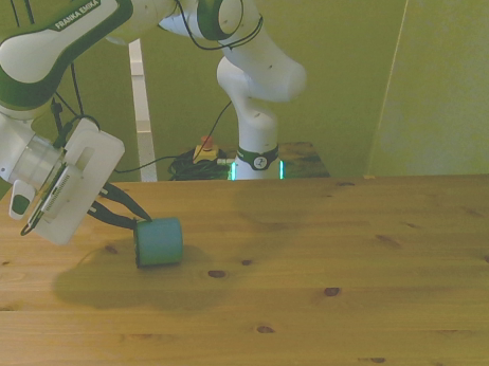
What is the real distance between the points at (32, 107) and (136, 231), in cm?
25.8
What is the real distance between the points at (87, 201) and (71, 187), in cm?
3.3
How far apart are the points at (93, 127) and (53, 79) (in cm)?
10.4
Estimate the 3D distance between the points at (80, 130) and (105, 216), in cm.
14.5
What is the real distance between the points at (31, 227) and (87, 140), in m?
0.167
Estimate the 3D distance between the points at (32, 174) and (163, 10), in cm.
36.5
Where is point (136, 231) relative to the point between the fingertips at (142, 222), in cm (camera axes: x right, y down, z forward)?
-1.0, 1.4, -0.8
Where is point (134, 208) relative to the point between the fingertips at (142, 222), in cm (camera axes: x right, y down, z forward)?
-0.9, -2.4, -2.4
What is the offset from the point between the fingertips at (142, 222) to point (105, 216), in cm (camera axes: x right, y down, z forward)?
-5.7, -1.1, -2.9
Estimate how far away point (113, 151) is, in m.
0.641
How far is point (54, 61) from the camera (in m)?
0.547
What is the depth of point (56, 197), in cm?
65.3
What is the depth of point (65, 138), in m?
0.633
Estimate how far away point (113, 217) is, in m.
0.688
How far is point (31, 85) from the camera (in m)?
0.528
